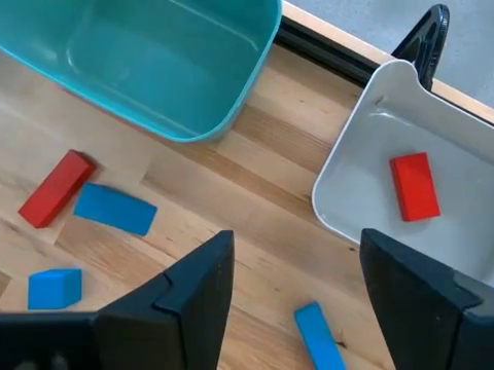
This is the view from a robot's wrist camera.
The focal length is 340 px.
lateral move to align with the red bar at pixel <56, 189> (m; use signs: + is right) = -0.206
alignment offset from the gripper's centerline to the teal bin at pixel <140, 62> (m; use signs: + is right and up) = [-0.138, +0.056]
the blue cube at pixel <54, 288> position wrt fingertips (m; count right and up and forward as positive) = [-0.197, -0.127, +0.141]
viewer distance to the teal bin at pixel <140, 62> (m) = 0.328
gripper lateral delta to the blue bar at pixel <115, 209> (m; count right as positive) = -0.152
tool tip to the white bin at pixel <469, 206> (m) = 0.282
